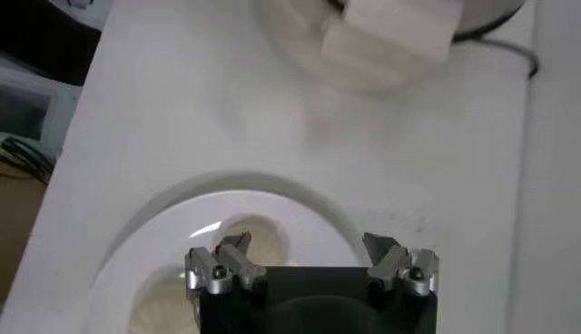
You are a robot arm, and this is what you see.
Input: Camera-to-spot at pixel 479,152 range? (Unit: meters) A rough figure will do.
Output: 0.42m
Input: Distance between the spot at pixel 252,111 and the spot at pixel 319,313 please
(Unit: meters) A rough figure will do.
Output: 0.28m
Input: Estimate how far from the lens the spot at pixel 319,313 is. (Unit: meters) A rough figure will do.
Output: 0.13m
